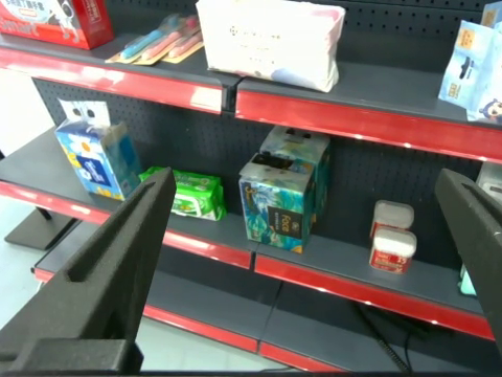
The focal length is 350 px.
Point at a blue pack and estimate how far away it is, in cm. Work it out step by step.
Location: (94, 156)
Edge pixels: (69, 161), (127, 132)
Apparent span = sqrt((127 - 69)**2 + (161 - 132)**2) = 65 px
Real span ~ 15.3 cm
Distance = focal length * real span / apparent span = 350 * 15.3 / 65 = 82.4 cm
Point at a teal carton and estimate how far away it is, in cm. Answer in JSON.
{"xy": [284, 189], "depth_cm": 63.4}
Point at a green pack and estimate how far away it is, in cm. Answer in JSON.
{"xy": [194, 194], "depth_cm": 75.2}
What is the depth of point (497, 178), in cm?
70.3
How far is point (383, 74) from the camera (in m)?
0.526
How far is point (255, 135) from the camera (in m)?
0.801
